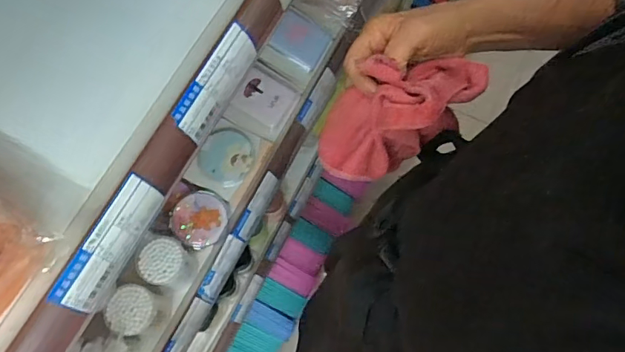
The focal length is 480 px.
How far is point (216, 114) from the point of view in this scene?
357 millimetres

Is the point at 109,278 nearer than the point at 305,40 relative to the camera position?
Yes

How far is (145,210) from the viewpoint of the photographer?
326 millimetres

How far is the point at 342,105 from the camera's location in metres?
0.426

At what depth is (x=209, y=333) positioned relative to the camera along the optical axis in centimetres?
82.0

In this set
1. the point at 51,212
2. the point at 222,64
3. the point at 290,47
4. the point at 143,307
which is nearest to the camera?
the point at 51,212

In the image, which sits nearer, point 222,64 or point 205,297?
point 222,64

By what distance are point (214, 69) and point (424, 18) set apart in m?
0.175

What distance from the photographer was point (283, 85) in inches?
25.70

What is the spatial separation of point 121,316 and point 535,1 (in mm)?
501

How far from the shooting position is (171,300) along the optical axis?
555mm

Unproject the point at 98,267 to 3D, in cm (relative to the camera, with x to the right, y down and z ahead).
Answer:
(-13.7, 5.8, 30.6)

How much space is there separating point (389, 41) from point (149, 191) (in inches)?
8.89

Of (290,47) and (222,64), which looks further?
(290,47)

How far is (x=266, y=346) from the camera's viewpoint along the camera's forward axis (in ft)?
3.410

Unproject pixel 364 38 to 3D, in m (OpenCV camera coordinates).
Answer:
(0.044, -0.117, 0.408)

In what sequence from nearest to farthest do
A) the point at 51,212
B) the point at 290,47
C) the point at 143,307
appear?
1. the point at 51,212
2. the point at 143,307
3. the point at 290,47

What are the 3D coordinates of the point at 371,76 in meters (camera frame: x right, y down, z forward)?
(0.048, -0.081, 0.389)

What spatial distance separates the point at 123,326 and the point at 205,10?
0.328 meters

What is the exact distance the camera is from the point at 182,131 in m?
0.337

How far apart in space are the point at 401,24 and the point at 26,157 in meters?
0.299

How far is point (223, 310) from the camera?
0.827 metres

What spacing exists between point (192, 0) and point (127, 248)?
24.1 centimetres
